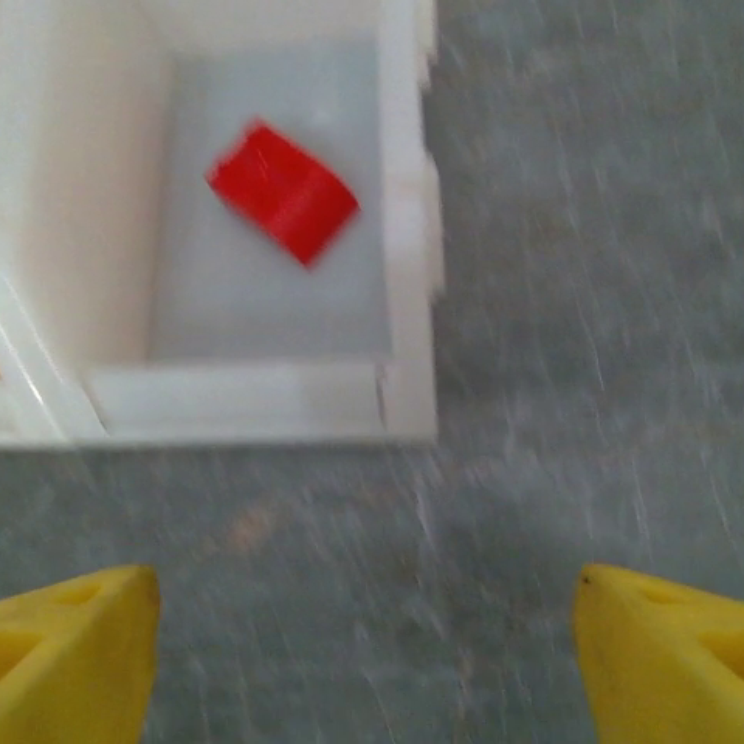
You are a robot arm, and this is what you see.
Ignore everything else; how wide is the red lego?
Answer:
32 millimeters
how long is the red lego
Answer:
49 millimeters
